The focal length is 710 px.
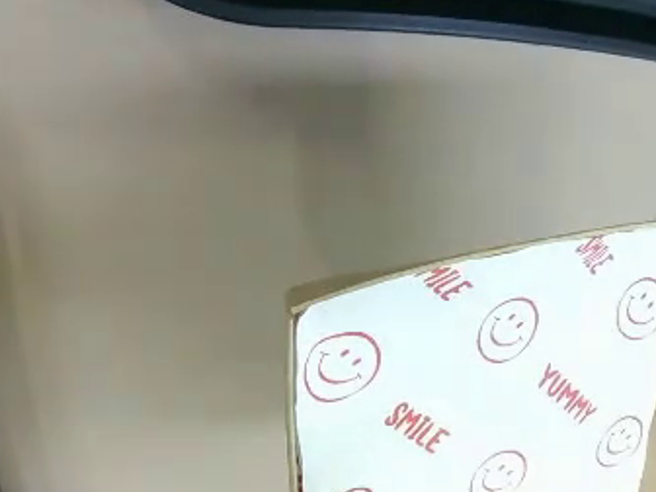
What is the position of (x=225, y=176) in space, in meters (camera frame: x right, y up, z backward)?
(-0.043, 0.029, -0.293)

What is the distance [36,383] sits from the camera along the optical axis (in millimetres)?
303

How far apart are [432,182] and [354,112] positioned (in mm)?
46

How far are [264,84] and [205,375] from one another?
0.433 feet

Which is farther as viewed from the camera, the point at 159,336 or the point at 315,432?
the point at 159,336

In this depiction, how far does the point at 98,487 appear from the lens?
32.2 cm

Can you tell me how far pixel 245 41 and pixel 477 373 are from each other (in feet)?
0.583

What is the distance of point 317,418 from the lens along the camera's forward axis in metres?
0.148

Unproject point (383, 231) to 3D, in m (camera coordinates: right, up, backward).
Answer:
(0.024, 0.007, -0.310)

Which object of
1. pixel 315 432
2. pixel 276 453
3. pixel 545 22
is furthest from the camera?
pixel 276 453

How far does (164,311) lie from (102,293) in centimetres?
2.9

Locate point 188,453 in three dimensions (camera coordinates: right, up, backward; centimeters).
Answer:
(-6.8, -9.9, -32.4)

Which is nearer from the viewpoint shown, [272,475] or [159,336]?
[159,336]

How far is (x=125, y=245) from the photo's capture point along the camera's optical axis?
0.964 ft

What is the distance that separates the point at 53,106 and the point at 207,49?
6.7 centimetres

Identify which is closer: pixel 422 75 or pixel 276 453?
pixel 422 75

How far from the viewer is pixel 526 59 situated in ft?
0.982

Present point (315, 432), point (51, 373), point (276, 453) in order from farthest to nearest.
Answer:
point (276, 453) > point (51, 373) > point (315, 432)

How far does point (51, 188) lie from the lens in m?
0.283

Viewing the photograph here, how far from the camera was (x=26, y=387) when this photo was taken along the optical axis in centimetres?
30.3

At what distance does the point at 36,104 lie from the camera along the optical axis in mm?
273

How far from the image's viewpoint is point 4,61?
0.266m

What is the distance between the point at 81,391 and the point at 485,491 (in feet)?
0.673
